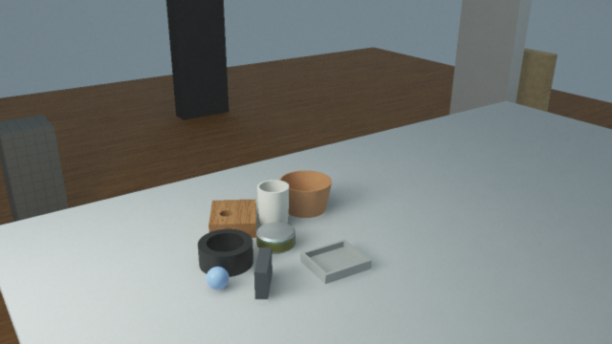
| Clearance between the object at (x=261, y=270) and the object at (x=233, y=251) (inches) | 1.1 |
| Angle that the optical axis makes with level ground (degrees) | 23 |
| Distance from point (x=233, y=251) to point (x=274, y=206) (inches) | 7.1 |
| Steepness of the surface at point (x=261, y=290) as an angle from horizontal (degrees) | 90 |
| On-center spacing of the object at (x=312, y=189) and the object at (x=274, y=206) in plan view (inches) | 4.5 |
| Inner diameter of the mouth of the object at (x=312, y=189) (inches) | 4.7 |
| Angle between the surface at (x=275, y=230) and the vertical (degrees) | 90 |
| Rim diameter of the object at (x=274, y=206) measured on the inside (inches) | 2.5 |
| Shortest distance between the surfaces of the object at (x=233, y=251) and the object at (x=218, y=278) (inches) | 0.5 |
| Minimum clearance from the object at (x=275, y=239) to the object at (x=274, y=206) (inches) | 0.5 |
